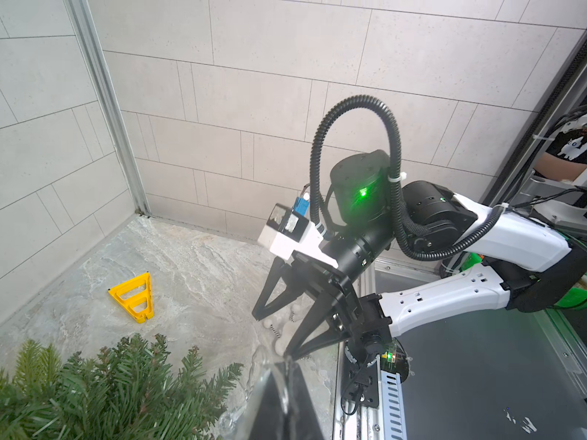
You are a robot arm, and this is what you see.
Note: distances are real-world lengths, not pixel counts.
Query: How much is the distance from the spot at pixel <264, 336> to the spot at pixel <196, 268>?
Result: 269 millimetres
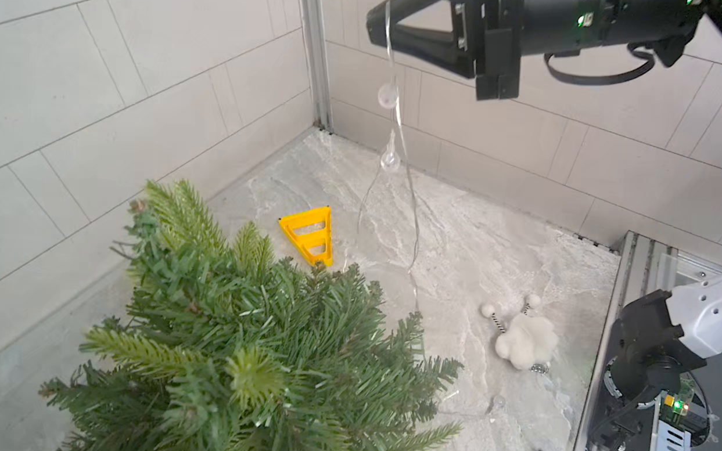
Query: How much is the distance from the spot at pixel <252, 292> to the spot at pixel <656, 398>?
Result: 541 millimetres
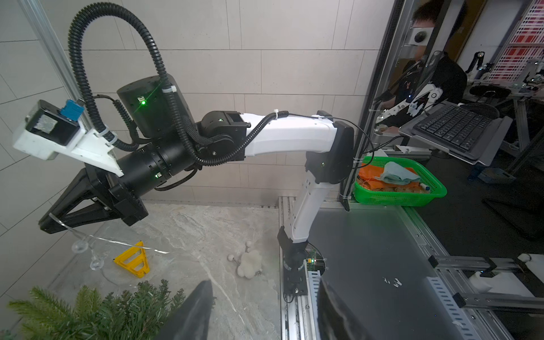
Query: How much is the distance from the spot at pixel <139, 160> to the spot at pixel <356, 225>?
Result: 762 millimetres
